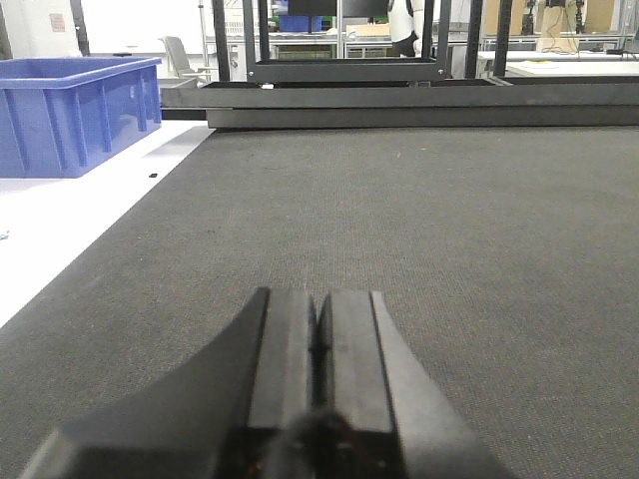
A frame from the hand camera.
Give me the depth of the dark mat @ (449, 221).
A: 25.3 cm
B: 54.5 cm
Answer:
B: 54.5 cm
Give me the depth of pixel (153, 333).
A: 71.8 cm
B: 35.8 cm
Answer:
B: 35.8 cm
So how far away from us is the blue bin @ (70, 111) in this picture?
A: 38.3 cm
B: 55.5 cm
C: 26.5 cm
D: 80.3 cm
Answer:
D: 80.3 cm
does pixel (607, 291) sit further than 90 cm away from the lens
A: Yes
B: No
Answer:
B: No
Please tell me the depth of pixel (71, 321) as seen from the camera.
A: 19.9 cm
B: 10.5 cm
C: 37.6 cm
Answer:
C: 37.6 cm
